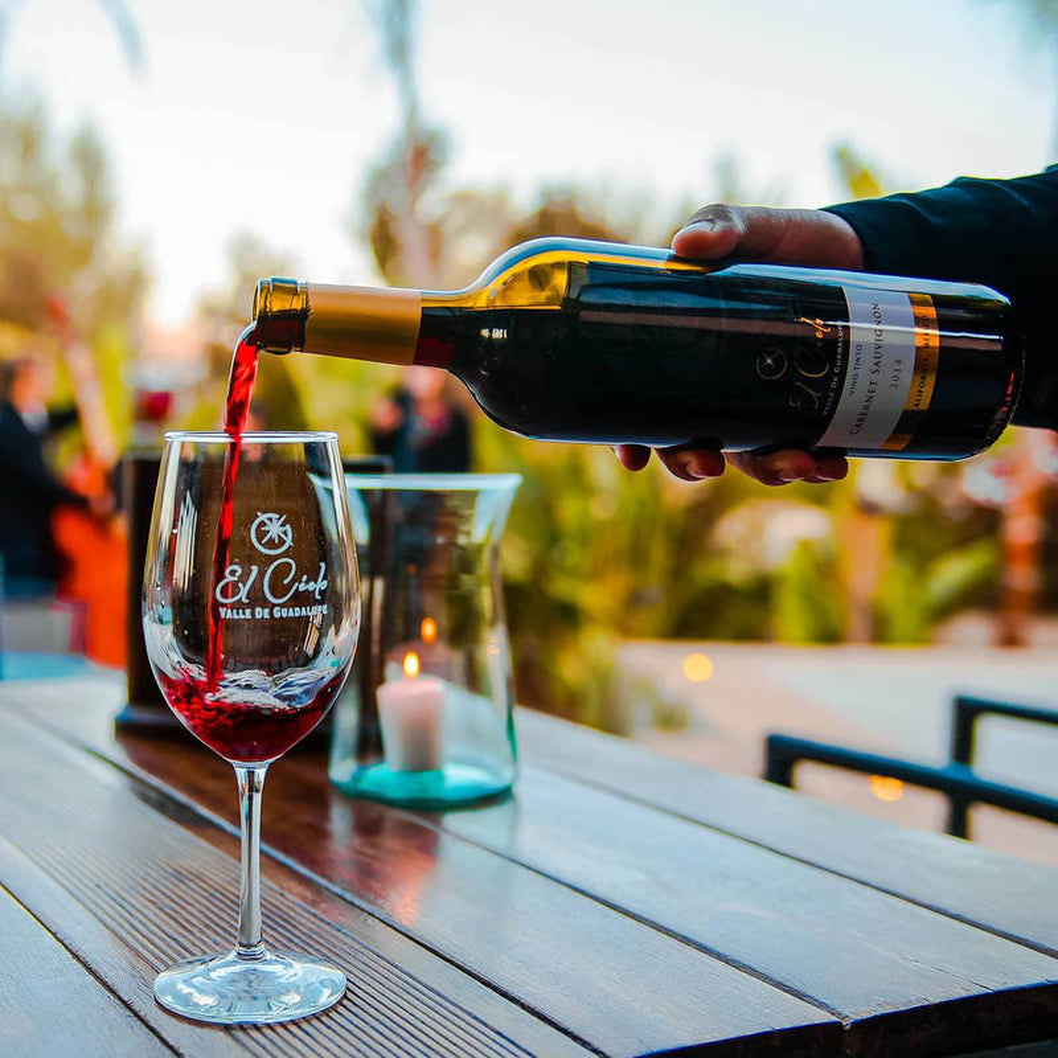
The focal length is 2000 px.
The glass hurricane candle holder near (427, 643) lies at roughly 97 centimeters from the camera.
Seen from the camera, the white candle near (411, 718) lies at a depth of 95 centimeters.
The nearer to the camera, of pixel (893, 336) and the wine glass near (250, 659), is the wine glass near (250, 659).
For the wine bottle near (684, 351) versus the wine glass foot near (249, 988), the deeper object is the wine bottle.
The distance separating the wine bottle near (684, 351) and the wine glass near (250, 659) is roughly 25 centimeters.
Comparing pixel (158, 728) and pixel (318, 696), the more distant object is pixel (158, 728).
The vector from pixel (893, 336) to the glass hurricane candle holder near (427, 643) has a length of 27 centimeters.
